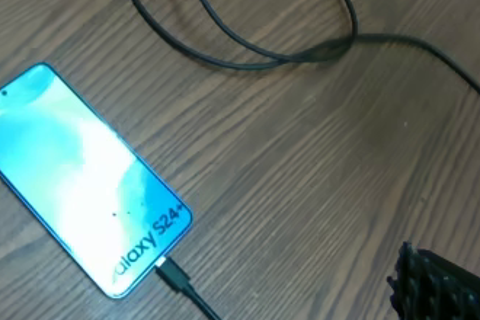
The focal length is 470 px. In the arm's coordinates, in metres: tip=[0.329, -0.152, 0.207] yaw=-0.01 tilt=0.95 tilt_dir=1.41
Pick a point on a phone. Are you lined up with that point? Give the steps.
Phone: pixel (109, 210)
Spot straight below the gripper: (103, 318)
Gap right in the image: about -0.002 m
Gap up in the image: about 0.064 m
Image right, in the arm's axes = (cos(yaw), sin(yaw)) = (cos(-0.01), sin(-0.01)) = (1.000, -0.010)
Image up, in the arm's axes = (-sin(yaw), cos(yaw)) = (0.010, 1.000)
Move = gap right * image right + gap up * image up = -0.002 * (1.000, -0.010) + 0.064 * (0.010, 1.000) = (-0.001, 0.064) m
Target = tip + move = (0.329, -0.152) + (-0.001, 0.064) = (0.328, -0.088) m
Distance to move = sqrt((-0.001)^2 + 0.064^2) = 0.064 m
Lined up (within 0.02 m)? 0.064 >= 0.02, so no
